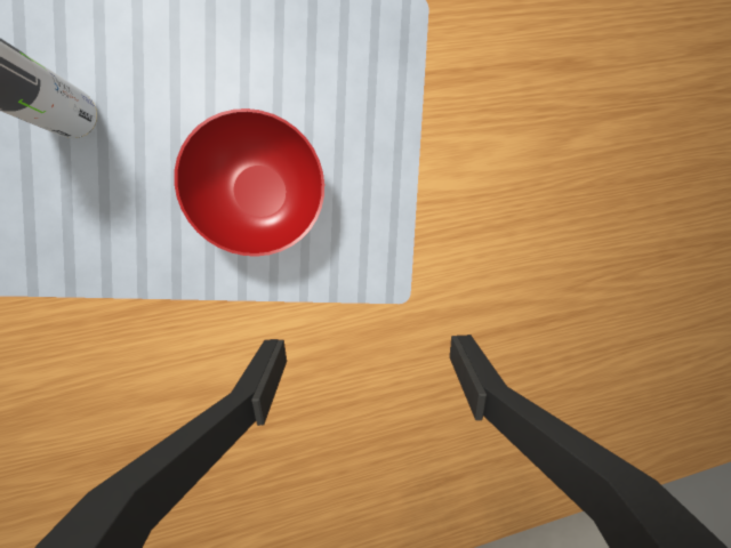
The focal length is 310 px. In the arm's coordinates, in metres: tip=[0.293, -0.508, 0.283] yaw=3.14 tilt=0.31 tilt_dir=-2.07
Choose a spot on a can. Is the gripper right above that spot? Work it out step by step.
Can: at (42, 96)
Where the gripper would land: (334, 276)
Gap right in the picture ≈ -0.246 m
Gap up in the picture ≈ 0.175 m
Picture right, in the arm's axes = (cos(yaw), sin(yaw)) = (cos(3.14), sin(3.14)) = (-1.000, 0.002)
Picture up, in the arm's axes = (-sin(yaw), cos(yaw)) = (-0.002, -1.000)
Move = gap right × picture right + gap up × picture up = -0.246 × (-1.000, 0.002) + 0.175 × (-0.002, -1.000) = (0.246, -0.175) m
New position = tip + move = (0.293, -0.508) + (0.246, -0.175) = (0.539, -0.683) m
Distance to move = √(0.246² + (-0.175)²) = 0.302 m
Lined up (within 0.02 m)? 0.302 ≥ 0.02, so no
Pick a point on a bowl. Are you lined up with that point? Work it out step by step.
Bowl: at (249, 182)
Where the gripper would land: (334, 276)
Gap right in the picture ≈ -0.093 m
Gap up in the picture ≈ 0.115 m
Picture right, in the arm's axes = (cos(yaw), sin(yaw)) = (cos(3.14), sin(3.14)) = (-1.000, 0.002)
Picture up, in the arm's axes = (-sin(yaw), cos(yaw)) = (-0.002, -1.000)
Move = gap right × picture right + gap up × picture up = -0.093 × (-1.000, 0.002) + 0.115 × (-0.002, -1.000) = (0.093, -0.115) m
New position = tip + move = (0.293, -0.508) + (0.093, -0.115) = (0.386, -0.623) m
Distance to move = √(0.093² + (-0.115)²) = 0.148 m
Lined up (within 0.02 m)? 0.148 ≥ 0.02, so no
